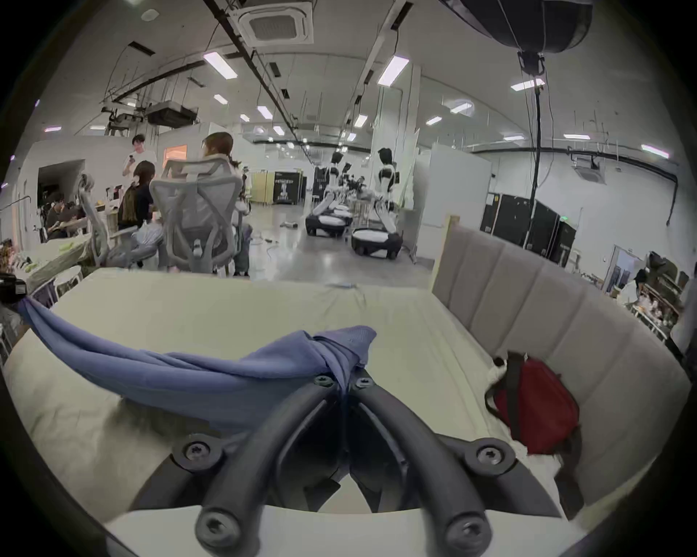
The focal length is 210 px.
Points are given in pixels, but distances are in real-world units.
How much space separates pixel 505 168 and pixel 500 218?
4.211 m

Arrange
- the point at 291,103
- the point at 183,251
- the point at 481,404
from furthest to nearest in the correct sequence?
1. the point at 291,103
2. the point at 183,251
3. the point at 481,404

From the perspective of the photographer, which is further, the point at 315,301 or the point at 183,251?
the point at 183,251

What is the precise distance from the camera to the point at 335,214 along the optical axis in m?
3.708

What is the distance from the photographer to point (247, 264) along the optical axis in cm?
159.4

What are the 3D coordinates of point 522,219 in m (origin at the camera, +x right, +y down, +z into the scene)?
(3.030, -1.030, 2.655)

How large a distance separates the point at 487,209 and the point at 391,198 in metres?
2.572

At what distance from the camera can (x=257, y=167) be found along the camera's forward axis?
630.7cm

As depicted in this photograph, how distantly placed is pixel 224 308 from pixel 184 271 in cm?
74.8

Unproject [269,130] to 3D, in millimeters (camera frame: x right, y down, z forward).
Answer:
(-2880, -5408, 5883)

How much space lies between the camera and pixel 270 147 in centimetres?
623.6

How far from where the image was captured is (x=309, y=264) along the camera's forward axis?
2.369 meters

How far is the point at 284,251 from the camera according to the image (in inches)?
104.06

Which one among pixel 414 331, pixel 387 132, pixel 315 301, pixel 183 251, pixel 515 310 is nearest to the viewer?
pixel 515 310

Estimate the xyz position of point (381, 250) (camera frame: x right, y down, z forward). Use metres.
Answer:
(0.450, -0.381, 2.762)

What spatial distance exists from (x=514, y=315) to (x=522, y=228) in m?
3.508

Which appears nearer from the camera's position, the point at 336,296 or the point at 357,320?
the point at 357,320

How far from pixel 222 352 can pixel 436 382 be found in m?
0.551

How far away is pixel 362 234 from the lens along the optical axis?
9.076ft

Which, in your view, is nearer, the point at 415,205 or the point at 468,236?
the point at 468,236

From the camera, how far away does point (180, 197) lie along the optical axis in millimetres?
749

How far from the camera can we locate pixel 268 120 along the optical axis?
219.33 inches

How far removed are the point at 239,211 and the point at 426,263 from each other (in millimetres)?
2554
